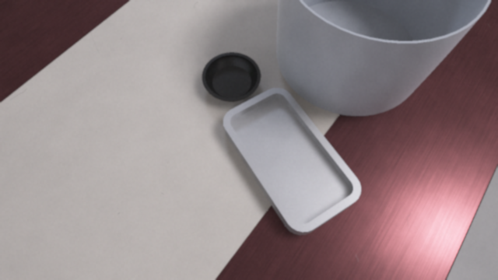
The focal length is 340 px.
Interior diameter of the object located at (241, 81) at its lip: 6 cm
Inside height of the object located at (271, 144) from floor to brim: 1 cm
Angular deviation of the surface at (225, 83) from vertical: 90 degrees
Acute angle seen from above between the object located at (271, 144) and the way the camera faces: 32 degrees
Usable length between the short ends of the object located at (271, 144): 13 cm
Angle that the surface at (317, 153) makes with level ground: 1 degree
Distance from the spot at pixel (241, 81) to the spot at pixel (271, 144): 9 cm
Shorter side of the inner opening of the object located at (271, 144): 7 cm
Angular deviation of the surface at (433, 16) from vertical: 3 degrees
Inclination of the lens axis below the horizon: 65 degrees
